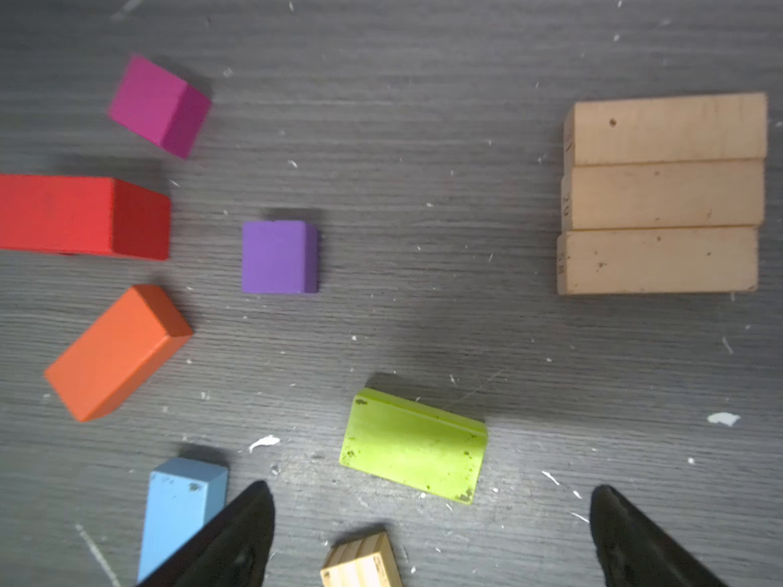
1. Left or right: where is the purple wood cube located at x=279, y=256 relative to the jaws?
Should be left.
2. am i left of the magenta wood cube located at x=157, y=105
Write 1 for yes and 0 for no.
0
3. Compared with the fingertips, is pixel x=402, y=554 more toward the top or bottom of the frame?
Pixel x=402, y=554 is nearer the bottom of the frame than the fingertips.
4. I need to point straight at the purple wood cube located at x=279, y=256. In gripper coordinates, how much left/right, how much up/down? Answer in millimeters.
Move 65 mm left and 38 mm up.
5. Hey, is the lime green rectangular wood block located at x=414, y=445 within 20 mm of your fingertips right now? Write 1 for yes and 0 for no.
0
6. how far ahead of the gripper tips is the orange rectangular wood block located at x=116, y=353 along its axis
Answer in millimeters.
Looks like 69 mm.
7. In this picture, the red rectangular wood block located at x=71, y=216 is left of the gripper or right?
Easy: left.
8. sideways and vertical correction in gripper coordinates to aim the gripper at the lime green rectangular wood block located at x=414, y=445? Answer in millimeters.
It's 7 mm left and 28 mm down.
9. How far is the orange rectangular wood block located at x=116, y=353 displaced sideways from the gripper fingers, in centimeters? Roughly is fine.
Estimate: 14 cm left.
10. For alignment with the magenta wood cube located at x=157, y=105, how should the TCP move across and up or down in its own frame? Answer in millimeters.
It's 122 mm left and 94 mm up.
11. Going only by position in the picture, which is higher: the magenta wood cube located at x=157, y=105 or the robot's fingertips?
The magenta wood cube located at x=157, y=105 is higher in the picture.
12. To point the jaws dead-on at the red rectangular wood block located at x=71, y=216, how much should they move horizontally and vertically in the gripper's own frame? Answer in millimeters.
Move 148 mm left and 55 mm up.
